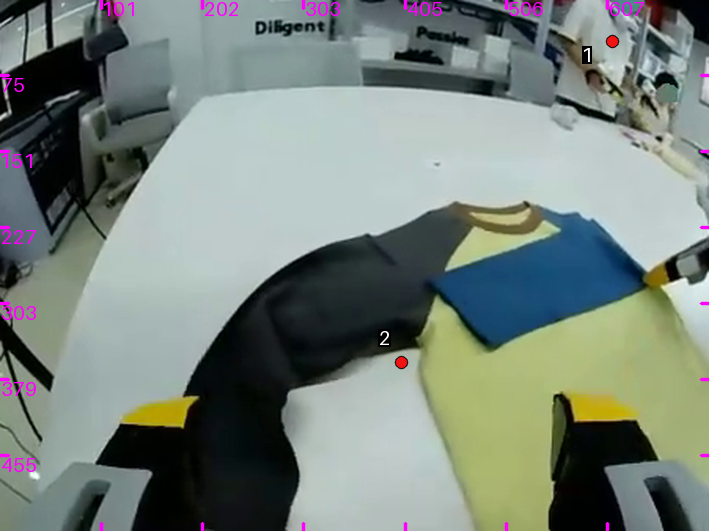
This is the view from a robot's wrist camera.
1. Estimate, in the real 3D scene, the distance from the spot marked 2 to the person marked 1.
Estimated: 1.761 m.
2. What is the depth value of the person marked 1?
Approximately 0.937 m.
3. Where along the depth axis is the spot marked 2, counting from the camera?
0.246 m from the camera.
